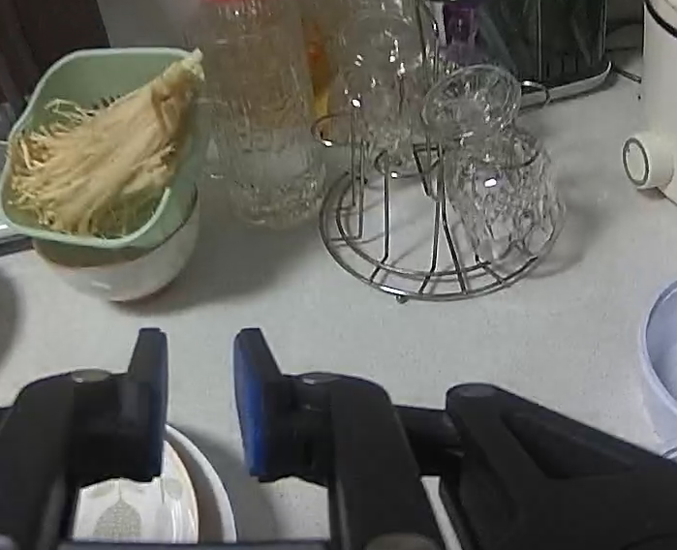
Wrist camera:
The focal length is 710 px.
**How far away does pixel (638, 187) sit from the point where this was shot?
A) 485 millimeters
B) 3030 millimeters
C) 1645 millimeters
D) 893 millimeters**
A

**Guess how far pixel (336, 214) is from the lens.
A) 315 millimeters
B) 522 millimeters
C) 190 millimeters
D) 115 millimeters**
B

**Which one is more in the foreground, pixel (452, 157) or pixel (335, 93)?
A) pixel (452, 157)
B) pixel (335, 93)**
A

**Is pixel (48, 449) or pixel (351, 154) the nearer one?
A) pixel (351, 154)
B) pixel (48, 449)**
B

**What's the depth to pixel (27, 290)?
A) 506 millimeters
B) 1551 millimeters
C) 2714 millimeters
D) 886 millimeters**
A

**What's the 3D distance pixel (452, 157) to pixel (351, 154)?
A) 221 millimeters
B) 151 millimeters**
B

